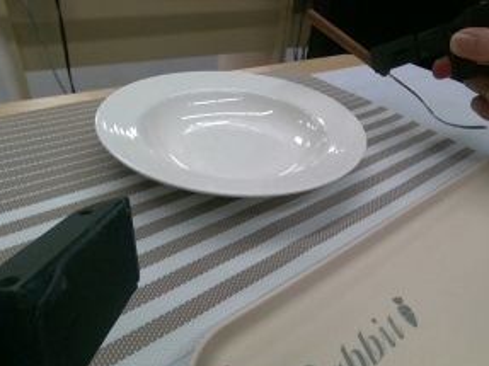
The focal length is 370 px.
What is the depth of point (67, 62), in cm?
130.2
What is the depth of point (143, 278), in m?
0.205
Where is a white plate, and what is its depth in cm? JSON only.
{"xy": [225, 133], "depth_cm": 33.7}
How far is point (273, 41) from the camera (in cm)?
189.1
